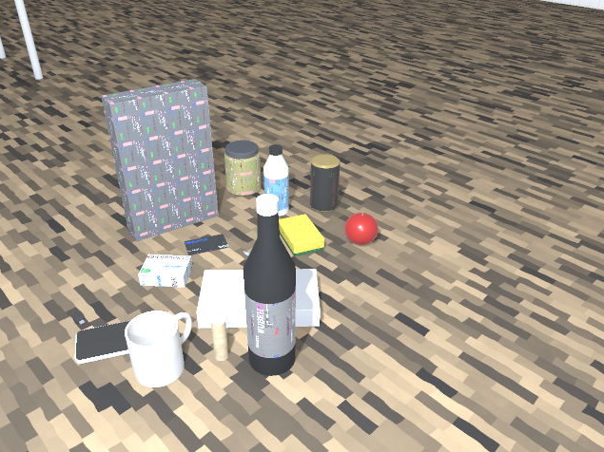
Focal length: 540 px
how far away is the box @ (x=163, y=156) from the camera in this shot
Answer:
I'd say 109.9 cm.
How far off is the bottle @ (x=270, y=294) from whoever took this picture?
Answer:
Approximately 76.1 cm.
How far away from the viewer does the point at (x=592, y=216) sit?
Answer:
About 126.0 cm.
